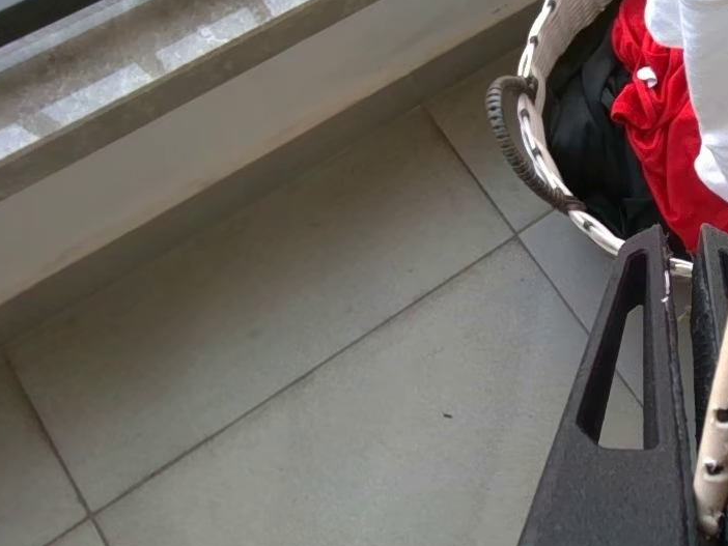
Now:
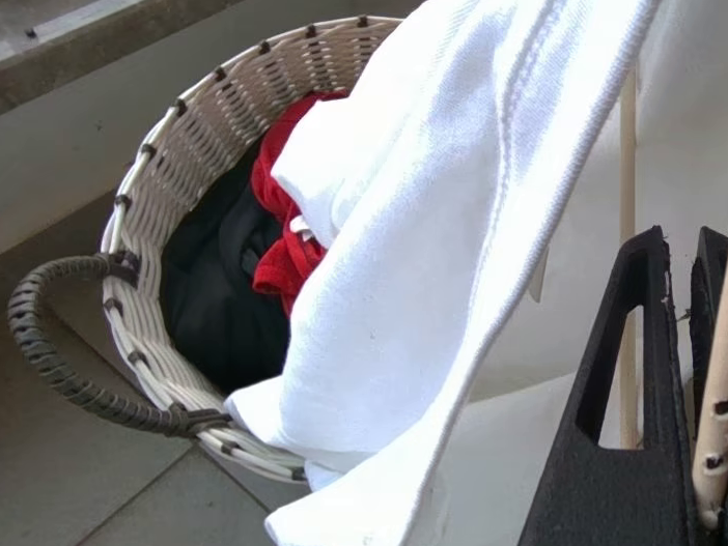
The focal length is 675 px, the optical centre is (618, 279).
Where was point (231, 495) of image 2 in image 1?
[536, 277]
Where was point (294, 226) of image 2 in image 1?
[641, 75]
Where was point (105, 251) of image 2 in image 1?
[521, 75]
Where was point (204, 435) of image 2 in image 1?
[573, 213]
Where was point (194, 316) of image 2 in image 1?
[564, 132]
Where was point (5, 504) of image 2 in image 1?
[400, 247]
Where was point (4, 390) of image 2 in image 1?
[402, 169]
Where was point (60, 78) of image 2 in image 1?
out of view
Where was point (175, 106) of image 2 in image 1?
out of view
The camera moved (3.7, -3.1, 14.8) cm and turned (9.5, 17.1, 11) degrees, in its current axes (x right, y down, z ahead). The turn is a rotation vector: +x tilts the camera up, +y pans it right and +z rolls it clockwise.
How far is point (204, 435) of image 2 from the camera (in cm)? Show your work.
Same point in image 1: (573, 213)
Lens distortion: small
With the camera's turn undone = (573, 213) rotated by (-9.5, -17.1, -11) degrees = (359, 356)
Disparity in x = 359 - 204 = 155 px
Pixels from centre = 359 - 618 = -259 px
Depth = (focal length × move right - pixels from centre × move ahead) / disparity = (675 × 3.7 - (-259) × 14.8) / 155 = (2497.5 - (-3833.2)) / 155 = 6330.7 / 155 = 40.8 cm
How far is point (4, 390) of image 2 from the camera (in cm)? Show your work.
Same point in image 1: (402, 169)
Lens distortion: too large to triangulate
Depth by eye ≈ 66.4 cm
